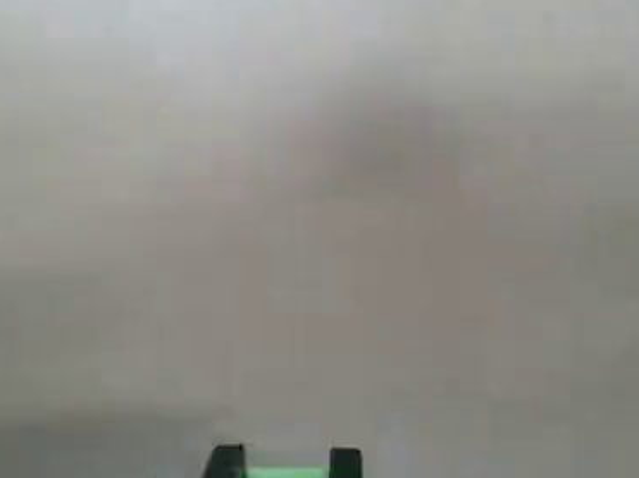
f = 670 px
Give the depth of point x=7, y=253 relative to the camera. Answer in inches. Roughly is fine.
9 inches.
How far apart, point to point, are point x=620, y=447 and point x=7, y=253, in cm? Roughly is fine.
22 centimeters.
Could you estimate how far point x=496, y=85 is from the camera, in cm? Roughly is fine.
19 centimeters.
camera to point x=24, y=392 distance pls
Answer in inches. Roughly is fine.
9 inches.
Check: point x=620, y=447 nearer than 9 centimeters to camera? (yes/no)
No.
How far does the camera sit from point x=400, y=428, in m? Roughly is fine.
0.22 meters.
